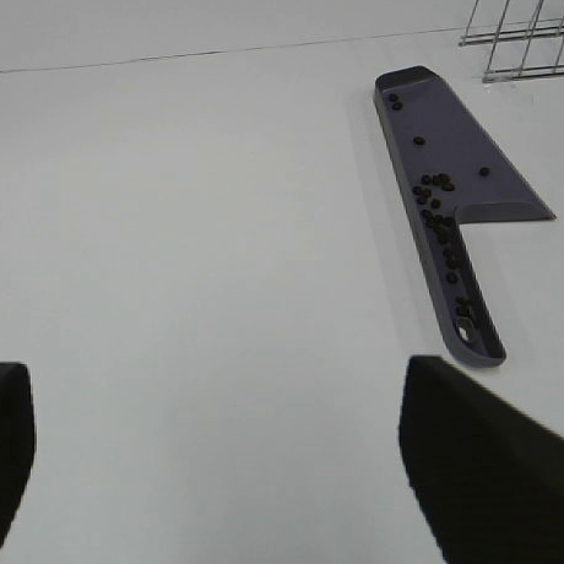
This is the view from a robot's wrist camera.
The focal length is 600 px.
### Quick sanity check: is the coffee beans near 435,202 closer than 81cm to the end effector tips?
yep

